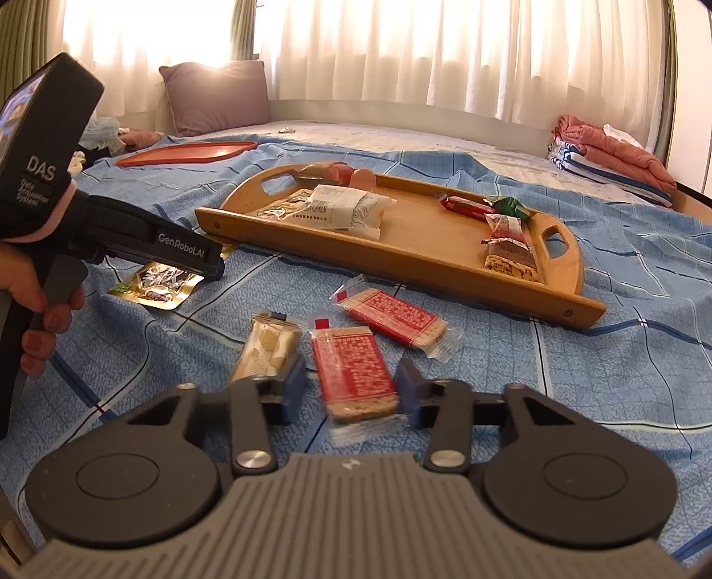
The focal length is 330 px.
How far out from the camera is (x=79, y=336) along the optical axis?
16.3 cm

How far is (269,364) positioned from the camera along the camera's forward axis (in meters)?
0.14

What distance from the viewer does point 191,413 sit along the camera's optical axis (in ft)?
0.23

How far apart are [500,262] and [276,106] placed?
5.987 ft

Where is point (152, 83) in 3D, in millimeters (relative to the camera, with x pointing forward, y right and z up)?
(1075, -882, 888)

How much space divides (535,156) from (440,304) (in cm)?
150.3

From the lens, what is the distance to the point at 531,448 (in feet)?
0.18

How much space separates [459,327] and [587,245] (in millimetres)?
278

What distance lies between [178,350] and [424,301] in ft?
0.55

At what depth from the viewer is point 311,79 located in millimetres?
1547

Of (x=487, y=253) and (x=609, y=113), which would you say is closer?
(x=487, y=253)

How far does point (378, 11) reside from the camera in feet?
4.10

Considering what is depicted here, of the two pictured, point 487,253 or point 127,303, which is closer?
point 127,303

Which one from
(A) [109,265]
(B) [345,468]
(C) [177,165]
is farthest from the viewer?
(C) [177,165]

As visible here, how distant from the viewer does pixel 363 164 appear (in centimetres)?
60.4

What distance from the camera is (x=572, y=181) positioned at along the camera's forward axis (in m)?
0.90

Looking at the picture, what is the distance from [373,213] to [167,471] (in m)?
0.28

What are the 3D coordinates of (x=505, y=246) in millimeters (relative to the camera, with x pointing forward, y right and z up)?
(276, 138, 34)

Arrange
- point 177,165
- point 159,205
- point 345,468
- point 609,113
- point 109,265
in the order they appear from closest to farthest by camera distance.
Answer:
point 345,468
point 109,265
point 159,205
point 177,165
point 609,113

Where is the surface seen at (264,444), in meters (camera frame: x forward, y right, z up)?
(0.062, -0.018, -0.034)

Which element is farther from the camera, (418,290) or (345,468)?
(418,290)

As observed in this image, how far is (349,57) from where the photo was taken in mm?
1430

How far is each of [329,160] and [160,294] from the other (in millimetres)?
491
